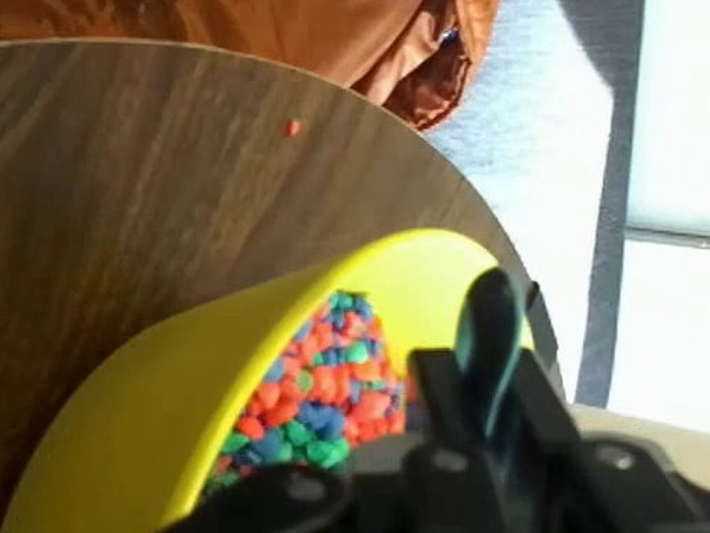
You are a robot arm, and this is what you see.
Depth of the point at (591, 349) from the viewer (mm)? Looks like 1859 mm.
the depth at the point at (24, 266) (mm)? It's roughly 211 mm from the lens.
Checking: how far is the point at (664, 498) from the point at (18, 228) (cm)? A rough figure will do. Estimated: 14 cm.
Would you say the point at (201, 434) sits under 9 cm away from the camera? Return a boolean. false
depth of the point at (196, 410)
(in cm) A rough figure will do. The depth is 18 cm.
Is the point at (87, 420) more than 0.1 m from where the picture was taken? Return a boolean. true
